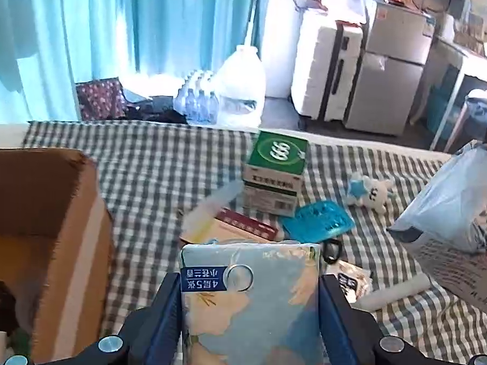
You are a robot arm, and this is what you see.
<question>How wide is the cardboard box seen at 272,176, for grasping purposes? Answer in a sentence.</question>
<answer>A gripper closing on the cardboard box seen at 272,176 needs an opening of about 7.8 centimeters.</answer>
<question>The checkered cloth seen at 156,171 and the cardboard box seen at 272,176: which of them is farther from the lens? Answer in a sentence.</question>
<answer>Between the cardboard box seen at 272,176 and the checkered cloth seen at 156,171, the one that lies farther from the camera is the checkered cloth.</answer>
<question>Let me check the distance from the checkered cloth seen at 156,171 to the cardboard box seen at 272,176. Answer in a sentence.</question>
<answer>The 3D distance between the checkered cloth seen at 156,171 and the cardboard box seen at 272,176 comes to 19.5 centimeters.</answer>
